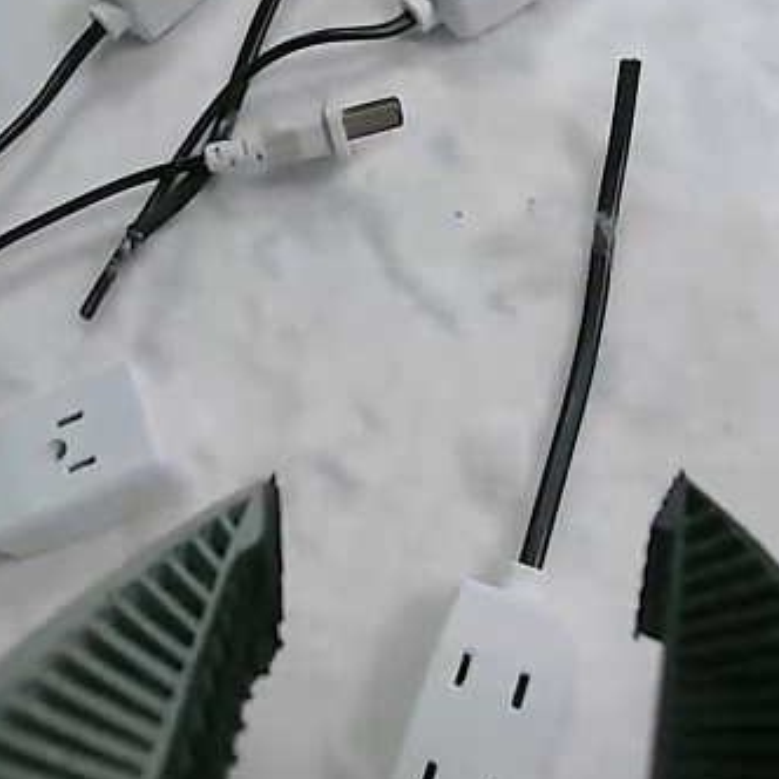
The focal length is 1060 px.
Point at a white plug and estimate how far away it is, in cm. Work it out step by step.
Position in the image: (491, 709)
Opposite edges: (423, 684), (559, 729)
Size in the image = √((559 - 423)² + (729 - 684)²) = 143 px
Real size ≈ 2.6 cm
Distance from the camera = focal length × real size / size in the image = 1060 × 2.6 / 143 = 19.3 cm
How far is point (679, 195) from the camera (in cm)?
23.0
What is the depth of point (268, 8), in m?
0.263
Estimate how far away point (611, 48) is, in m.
0.244
